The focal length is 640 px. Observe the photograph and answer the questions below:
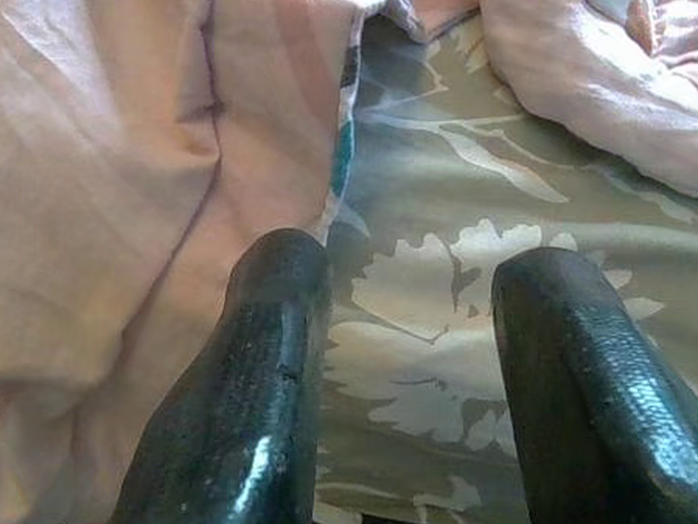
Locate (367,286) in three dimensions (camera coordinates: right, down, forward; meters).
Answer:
(0.006, 0.008, 0.212)

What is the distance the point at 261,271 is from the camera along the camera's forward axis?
3.56 inches

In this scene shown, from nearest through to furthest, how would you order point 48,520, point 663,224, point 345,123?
point 345,123
point 663,224
point 48,520

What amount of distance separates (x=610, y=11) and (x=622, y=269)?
0.088 meters

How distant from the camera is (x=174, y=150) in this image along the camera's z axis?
0.190 metres

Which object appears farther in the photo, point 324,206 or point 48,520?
point 48,520

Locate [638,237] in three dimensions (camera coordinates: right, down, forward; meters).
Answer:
(0.095, -0.008, 0.204)

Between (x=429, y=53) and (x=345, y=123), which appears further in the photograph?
(x=429, y=53)

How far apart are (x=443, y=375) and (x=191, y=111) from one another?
0.386ft

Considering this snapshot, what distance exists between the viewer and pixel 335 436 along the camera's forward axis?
0.253m

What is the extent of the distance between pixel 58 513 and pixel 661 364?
254mm

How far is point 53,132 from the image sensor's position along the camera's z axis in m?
0.188

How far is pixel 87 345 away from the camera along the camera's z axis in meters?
0.206

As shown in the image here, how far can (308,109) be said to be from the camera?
0.174m

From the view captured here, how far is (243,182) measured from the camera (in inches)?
7.49

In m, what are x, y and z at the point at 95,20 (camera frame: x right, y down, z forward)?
(-0.079, -0.075, 0.193)

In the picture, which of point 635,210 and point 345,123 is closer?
point 345,123

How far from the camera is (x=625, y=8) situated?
208mm

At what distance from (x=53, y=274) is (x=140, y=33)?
7.9 centimetres

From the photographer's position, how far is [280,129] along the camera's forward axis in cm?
18.0

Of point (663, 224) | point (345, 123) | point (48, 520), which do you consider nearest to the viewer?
point (345, 123)

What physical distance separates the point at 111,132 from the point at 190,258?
1.76 inches

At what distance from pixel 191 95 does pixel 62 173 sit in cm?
4.5
